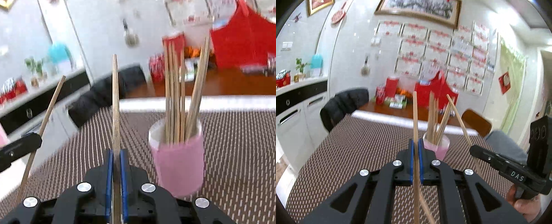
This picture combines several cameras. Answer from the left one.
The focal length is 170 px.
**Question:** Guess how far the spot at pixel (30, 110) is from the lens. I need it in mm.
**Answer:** 1026 millimeters

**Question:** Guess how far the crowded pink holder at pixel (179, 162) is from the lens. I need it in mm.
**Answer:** 229 millimeters

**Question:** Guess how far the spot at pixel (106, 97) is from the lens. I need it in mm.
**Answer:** 810 millimeters

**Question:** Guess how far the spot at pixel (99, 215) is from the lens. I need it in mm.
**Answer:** 57 millimeters

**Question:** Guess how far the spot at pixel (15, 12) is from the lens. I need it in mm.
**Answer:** 1089 millimeters

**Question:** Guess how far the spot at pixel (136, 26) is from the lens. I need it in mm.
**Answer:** 1070 millimeters

